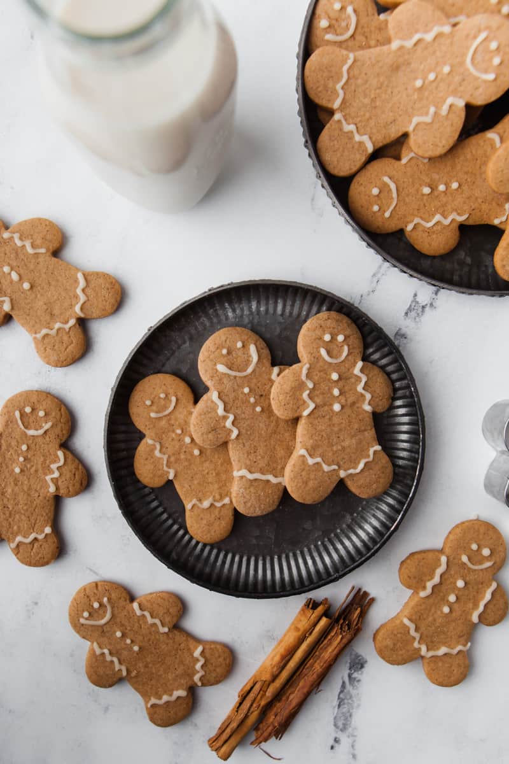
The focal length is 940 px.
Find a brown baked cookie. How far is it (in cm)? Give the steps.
Position in the image: (333, 413)
Opposite edges: (326, 312), (329, 493)
Size in pixels = sqrt((329 - 326)^2 + (493 - 312)^2) = 181 px
True size ≈ 8.5 cm
Depth = focal length * true size / size in pixels = 940 * 8.5 / 181 = 44.1 cm
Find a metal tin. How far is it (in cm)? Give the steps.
Position in the image: (292, 524)
Opposite edges: (212, 290), (308, 588)
Size in pixels = sqrt((308 - 212)^2 + (588 - 290)^2) = 313 px
True size ≈ 15.3 cm
Depth = focal length * true size / size in pixels = 940 * 15.3 / 313 = 45.9 cm
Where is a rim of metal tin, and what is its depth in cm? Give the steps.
Position in the image: (410, 384)
Opposite edges: (220, 286), (320, 586)
Size in pixels = sqrt((320 - 220)^2 + (586 - 286)^2) = 316 px
True size ≈ 15.2 cm
Depth = focal length * true size / size in pixels = 940 * 15.2 / 316 = 45.2 cm
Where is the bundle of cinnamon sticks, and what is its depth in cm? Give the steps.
Position in the image: (291, 672)
Opposite edges: (219, 756), (361, 589)
Size in pixels = sqrt((361 - 219)^2 + (756 - 589)^2) = 219 px
True size ≈ 11.0 cm
Depth = focal length * true size / size in pixels = 940 * 11.0 / 219 = 47.2 cm
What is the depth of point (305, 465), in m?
0.446
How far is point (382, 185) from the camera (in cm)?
43.8
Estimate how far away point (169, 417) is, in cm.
45.7
